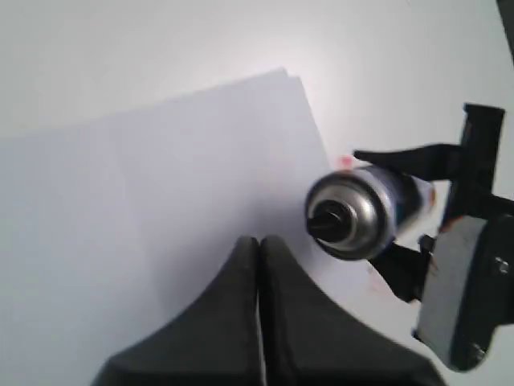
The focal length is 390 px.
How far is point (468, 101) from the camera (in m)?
0.585
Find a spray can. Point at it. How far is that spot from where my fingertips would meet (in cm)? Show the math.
Where the fingertips would meet: at (261, 280), depth: about 12.0 cm
Spray can: at (359, 208), depth: about 20.9 cm
Ahead = object depth - fingertip depth = 20.9 - 12.0 = 8.9 cm
Right of the fingertips: about 5.3 cm
Down from the fingertips: about -1.4 cm
Total distance = sqrt(ahead^2 + right^2 + down^2) = sqrt(8.9^2 + 5.3^2 + (-1.4)^2) = 10.5 cm
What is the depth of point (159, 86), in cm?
31.8
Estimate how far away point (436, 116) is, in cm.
52.4
